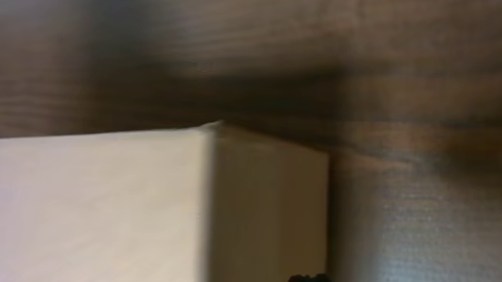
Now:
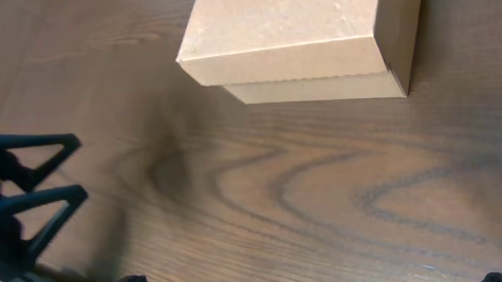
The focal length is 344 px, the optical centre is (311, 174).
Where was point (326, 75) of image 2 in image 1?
out of view
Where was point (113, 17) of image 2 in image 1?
out of view
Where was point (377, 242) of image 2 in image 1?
out of view
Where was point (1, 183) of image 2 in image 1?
out of view
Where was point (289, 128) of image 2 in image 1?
out of view
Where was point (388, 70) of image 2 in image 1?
out of view
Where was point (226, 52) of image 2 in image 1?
out of view
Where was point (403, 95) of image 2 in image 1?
out of view
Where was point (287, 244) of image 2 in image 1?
out of view
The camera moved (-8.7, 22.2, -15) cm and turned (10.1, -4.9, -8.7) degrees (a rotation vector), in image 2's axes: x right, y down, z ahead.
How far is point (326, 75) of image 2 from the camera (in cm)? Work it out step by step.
Same point in image 1: out of view, so can't triangulate
Depth by eye ≈ 27.9 cm
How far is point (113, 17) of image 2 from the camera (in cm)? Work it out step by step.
Same point in image 1: out of view, so can't triangulate
Depth by eye ≈ 63.5 cm
